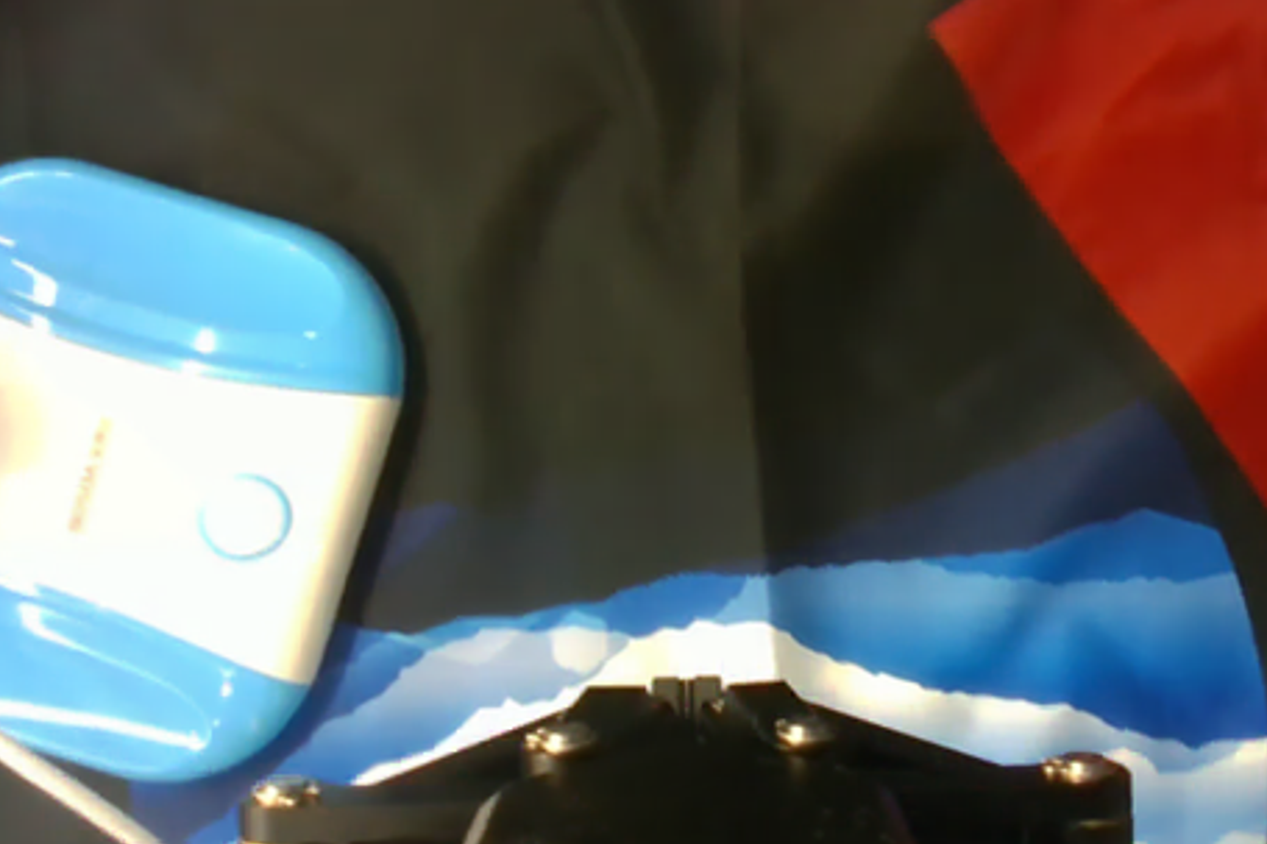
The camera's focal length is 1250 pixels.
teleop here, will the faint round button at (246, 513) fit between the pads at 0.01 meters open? no
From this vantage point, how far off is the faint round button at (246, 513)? The camera is 37.0 centimeters from the faint round button at (246, 513).
